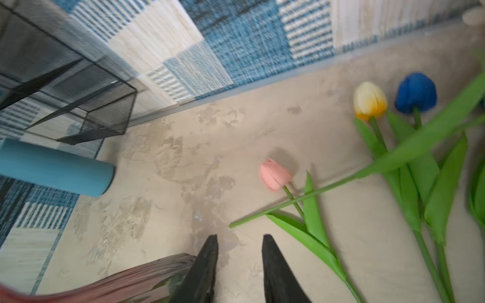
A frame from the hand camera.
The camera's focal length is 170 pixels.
Q: Which side of the pink tulip at [275, 175], left or right from the camera's view, can a gripper come in from sideways with no risk of bumping the yellow tulip at [369, 97]?
A: Left.
Q: With image x growing to the right, if the target is the pink tulip at [275, 175] and the gripper is at the yellow tulip at [369, 97], is the error (target x minus gripper x) positive or negative?
A: Negative.
Q: If you scatter-plot the objects' pixel coordinates on matplotlib's default y-up axes without inverting them, which of the pink tulip at [275, 175] or the yellow tulip at [369, 97] is plotted higher?
A: The pink tulip.
